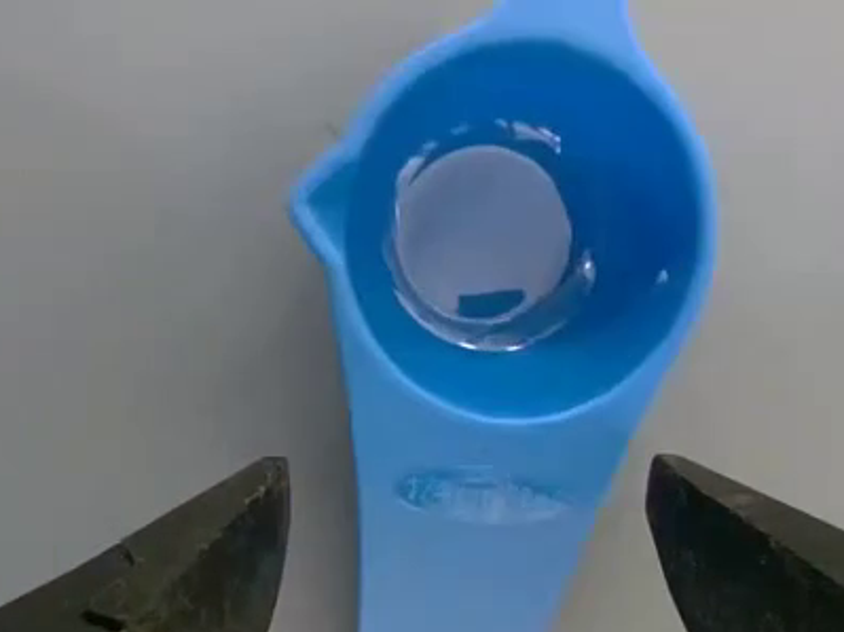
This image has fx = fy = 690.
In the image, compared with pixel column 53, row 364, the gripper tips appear lower.
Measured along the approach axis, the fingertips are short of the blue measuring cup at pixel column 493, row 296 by 32 mm.
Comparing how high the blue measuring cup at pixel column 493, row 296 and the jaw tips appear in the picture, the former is higher.
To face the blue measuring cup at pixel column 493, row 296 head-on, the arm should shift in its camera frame up.
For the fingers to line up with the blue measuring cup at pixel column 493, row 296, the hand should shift 3 mm right.
